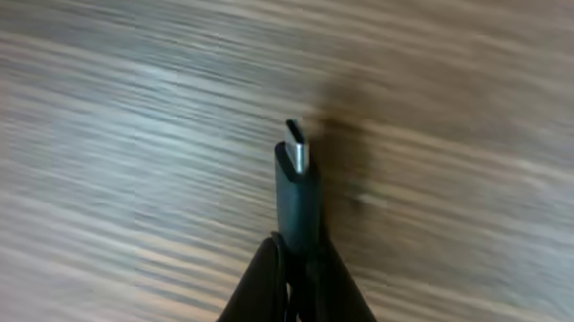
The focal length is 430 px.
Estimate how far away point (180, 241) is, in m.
0.107
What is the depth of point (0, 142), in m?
0.108
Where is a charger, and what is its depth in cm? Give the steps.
Pixel: (298, 190)
Edges: (298, 125), (298, 254)
Size in pixels = 254 - 125 = 129 px
Physical size ≈ 2.6 cm
Depth = focal length × physical size / size in pixels = 430 × 2.6 / 129 = 8.7 cm
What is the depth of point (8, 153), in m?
0.109
